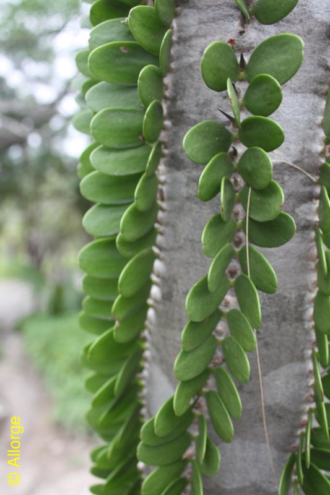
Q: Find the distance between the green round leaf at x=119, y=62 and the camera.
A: Maybe 9.9 in.
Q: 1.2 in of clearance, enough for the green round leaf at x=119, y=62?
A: yes
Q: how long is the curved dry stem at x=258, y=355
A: It's 4.1 in long.
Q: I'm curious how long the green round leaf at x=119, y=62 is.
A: It's about 1.0 in long.
